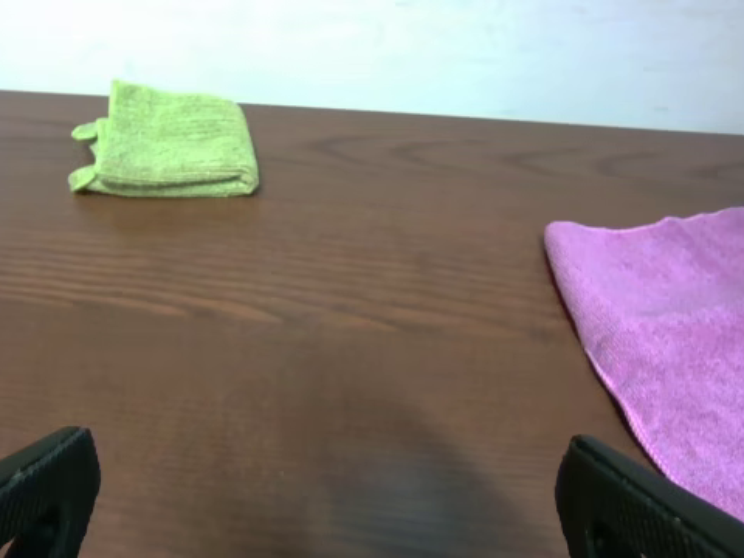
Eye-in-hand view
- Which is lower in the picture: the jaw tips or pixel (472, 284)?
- The jaw tips
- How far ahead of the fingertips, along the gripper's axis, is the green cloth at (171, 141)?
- Roughly 37.4 cm
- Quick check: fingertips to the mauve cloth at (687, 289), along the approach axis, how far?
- Roughly 24.9 cm
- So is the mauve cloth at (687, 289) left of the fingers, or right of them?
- Right
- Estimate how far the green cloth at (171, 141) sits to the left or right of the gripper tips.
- Left 13.3 cm
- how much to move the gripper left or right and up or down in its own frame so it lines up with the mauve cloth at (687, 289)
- Right 26.1 cm, down 9.1 cm
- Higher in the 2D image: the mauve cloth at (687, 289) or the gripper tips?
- The mauve cloth at (687, 289)
